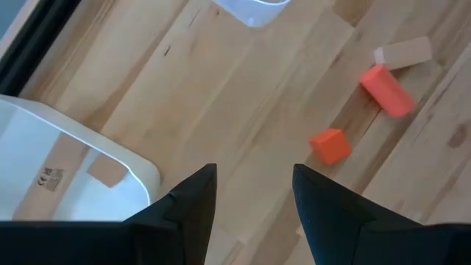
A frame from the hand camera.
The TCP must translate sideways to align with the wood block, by 18.7 cm to the right.
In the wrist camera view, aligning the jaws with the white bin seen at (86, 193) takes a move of 18.7 cm to the left and 10.3 cm down.
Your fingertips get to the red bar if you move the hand 16.1 cm to the right, 1.0 cm up and 17.7 cm forward.
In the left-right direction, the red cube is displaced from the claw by 9.3 cm to the right.
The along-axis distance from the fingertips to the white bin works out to 13.9 cm.
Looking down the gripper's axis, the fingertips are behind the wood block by 20.0 cm.
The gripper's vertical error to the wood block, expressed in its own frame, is 5.1 cm up.
